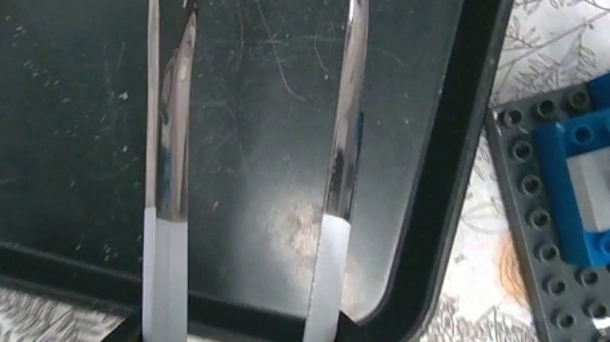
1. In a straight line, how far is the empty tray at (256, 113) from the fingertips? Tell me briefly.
About 139 mm.
